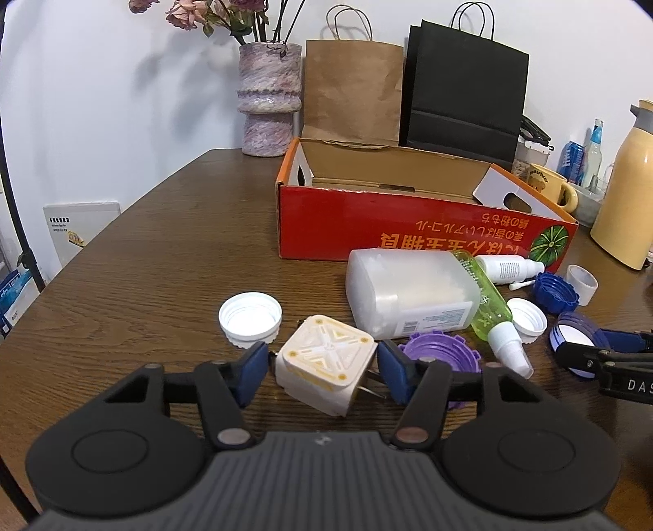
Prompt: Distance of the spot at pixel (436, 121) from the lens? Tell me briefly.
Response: Roughly 20.7 inches.

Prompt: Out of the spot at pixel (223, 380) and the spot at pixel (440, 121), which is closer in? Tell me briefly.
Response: The spot at pixel (223, 380) is closer.

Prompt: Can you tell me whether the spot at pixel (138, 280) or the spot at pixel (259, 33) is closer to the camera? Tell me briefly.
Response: The spot at pixel (138, 280) sits closer.

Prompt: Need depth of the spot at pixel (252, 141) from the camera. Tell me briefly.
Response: Somewhere near 22.6 inches.

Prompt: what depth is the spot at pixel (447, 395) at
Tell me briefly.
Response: 3.1 inches from the camera.

